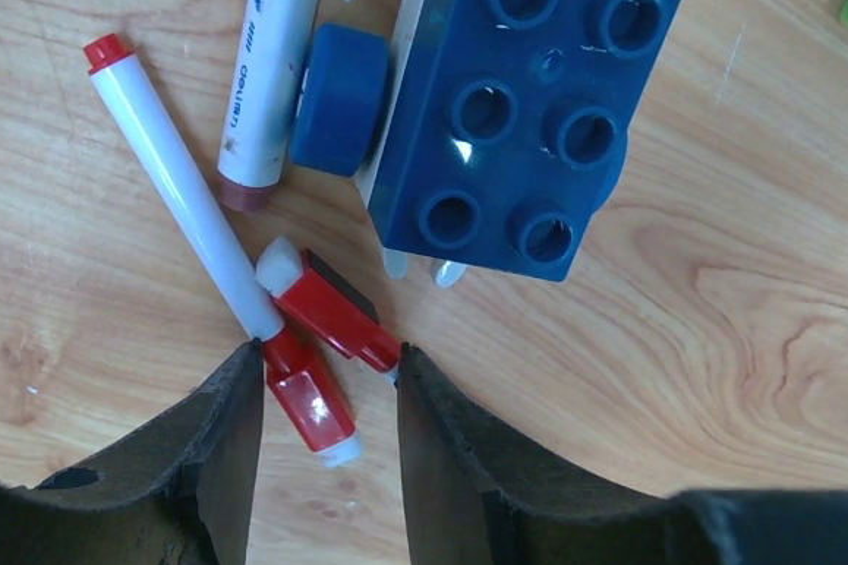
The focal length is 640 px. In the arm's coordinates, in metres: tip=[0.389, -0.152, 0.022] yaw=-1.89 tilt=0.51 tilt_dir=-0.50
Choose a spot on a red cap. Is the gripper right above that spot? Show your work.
Red cap: at (300, 381)
Going straight down, the gripper lands at: (329, 351)
Gap right in the image ≈ -0.007 m
Gap up in the image ≈ -0.007 m
Image right, in the arm's axes = (cos(yaw), sin(yaw)) = (cos(-1.89), sin(-1.89)) = (-0.314, -0.949)
Image up, in the arm's axes = (-sin(yaw), cos(yaw)) = (0.949, -0.314)
Move = gap right * image right + gap up * image up = -0.007 * (-0.314, -0.949) + (-0.007) * (0.949, -0.314) = (-0.004, 0.009) m
Goal = tip + move = (0.389, -0.152) + (-0.004, 0.009) = (0.385, -0.143) m
Distance to move = sqrt((-0.004)^2 + 0.009^2) = 0.010 m
Lined up (within 0.02 m)? 0.010 < 0.02, so yes
